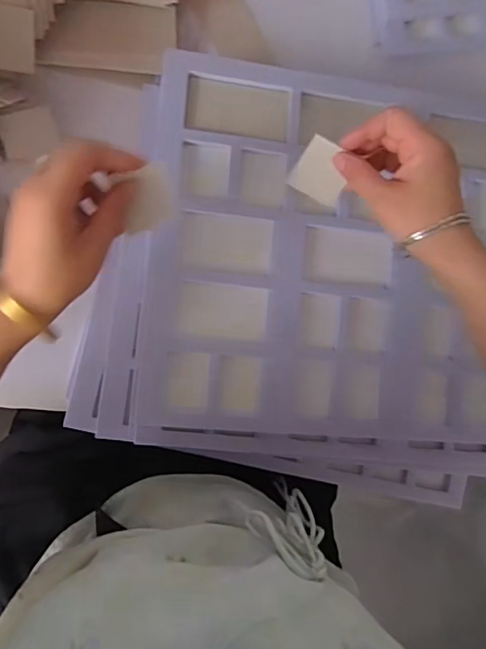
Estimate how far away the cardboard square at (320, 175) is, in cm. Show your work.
Opposite edges: (337, 144), (306, 196)
Actual size ≈ 4.9 cm
Size in the image = √((337 - 306)² + (196 - 144)²) = 61 px
Focal length ≈ 500 px
Depth = focal length × actual size / size in the image = 500 × 4.9 / 61 = 40.2 cm
